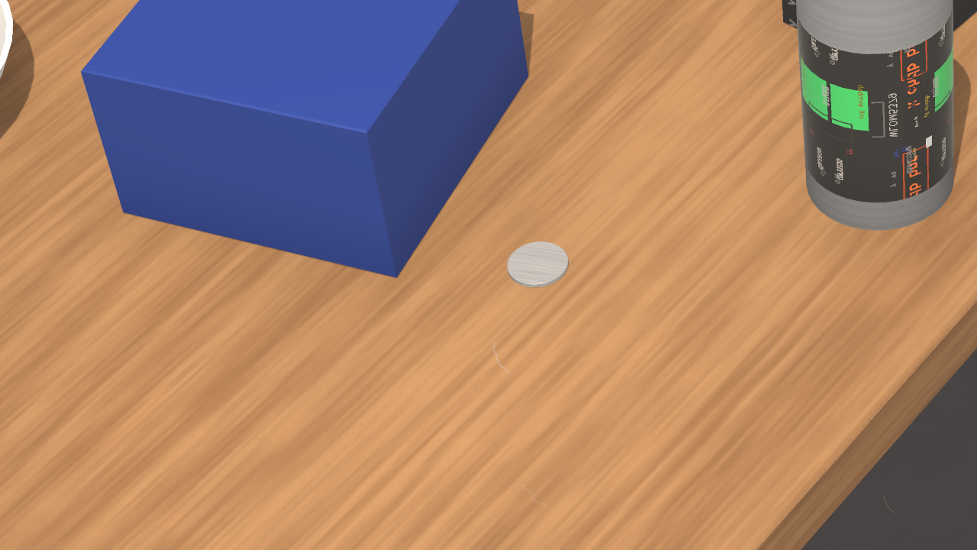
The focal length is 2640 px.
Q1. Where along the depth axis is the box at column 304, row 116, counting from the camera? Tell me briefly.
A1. Around 40 inches.

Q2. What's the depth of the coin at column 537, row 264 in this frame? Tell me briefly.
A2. Roughly 41 inches from the viewpoint.

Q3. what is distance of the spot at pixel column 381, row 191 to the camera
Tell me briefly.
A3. Roughly 40 inches from the viewpoint.

